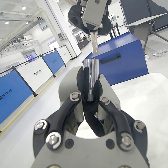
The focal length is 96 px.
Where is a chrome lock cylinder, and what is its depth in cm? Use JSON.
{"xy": [90, 73], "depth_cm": 11.7}
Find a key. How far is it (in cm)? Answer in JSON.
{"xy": [93, 43], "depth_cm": 12.1}
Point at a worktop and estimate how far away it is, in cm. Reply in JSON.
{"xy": [158, 108], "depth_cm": 35.9}
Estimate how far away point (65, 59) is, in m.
5.887
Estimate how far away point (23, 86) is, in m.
3.055
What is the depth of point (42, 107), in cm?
223.6
